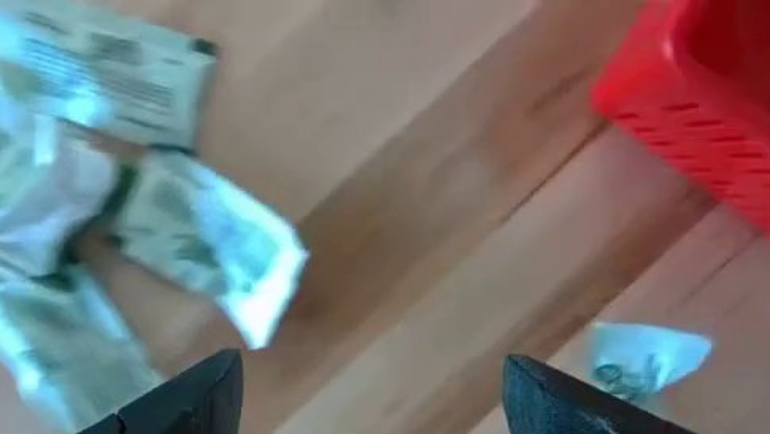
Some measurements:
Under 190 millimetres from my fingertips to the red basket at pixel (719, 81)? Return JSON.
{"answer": true}
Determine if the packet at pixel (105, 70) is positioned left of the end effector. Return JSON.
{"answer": true}
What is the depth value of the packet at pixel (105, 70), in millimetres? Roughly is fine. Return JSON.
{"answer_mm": 147}
